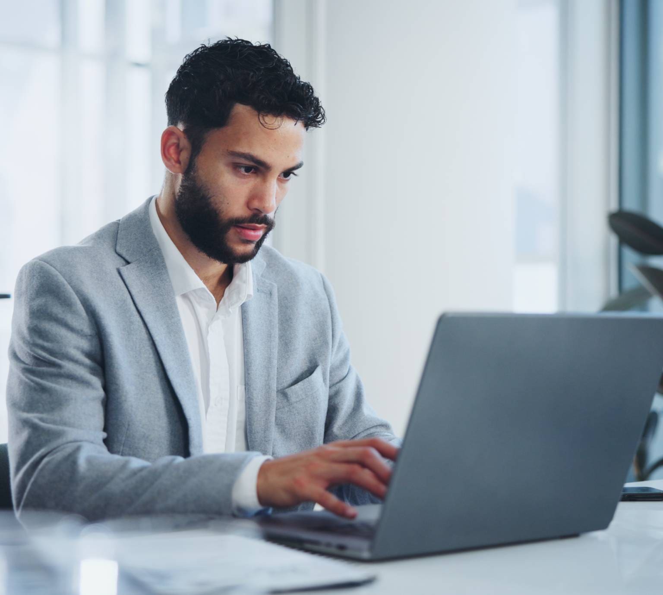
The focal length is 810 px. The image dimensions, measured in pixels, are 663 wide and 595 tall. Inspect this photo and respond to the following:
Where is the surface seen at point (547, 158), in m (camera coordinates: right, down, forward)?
(1.09, -0.70, 4.08)

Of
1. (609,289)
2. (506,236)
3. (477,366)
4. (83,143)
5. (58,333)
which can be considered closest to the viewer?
(477,366)

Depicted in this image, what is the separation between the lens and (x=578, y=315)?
826 millimetres

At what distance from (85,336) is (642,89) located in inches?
134

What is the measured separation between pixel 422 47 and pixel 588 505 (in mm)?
2513

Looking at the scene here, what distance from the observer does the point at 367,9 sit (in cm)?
304

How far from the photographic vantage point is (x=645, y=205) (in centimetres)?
389

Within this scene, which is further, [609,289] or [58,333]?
[609,289]

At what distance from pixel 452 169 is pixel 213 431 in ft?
6.59

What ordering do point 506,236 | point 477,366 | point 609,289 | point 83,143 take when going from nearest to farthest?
point 477,366 → point 83,143 → point 506,236 → point 609,289

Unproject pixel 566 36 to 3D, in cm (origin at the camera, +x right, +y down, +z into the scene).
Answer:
(118, -131, 405)

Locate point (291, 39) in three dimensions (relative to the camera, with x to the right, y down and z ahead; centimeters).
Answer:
(-15, -95, 296)

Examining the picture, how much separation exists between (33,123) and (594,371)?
89.2 inches

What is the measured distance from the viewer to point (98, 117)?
2.75 m

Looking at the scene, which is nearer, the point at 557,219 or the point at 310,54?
the point at 310,54

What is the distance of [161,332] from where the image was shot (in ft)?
4.49

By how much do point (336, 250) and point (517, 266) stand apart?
1.36 meters

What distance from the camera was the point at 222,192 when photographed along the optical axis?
1526 mm

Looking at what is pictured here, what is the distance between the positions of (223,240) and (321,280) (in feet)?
0.92

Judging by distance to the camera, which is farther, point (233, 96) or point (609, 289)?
point (609, 289)

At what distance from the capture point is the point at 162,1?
2828 millimetres

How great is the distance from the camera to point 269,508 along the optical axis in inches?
42.6

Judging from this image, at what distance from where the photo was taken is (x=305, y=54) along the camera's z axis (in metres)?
2.99
